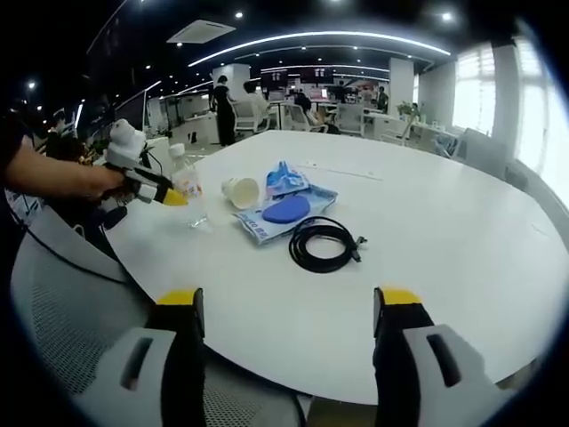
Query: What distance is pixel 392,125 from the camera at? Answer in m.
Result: roughly 2.44 m
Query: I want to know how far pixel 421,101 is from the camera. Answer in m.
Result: roughly 3.67 m
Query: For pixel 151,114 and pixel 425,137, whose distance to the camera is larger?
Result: pixel 151,114
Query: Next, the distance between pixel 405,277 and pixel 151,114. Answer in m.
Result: roughly 6.66 m
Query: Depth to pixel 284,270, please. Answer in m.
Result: roughly 0.28 m
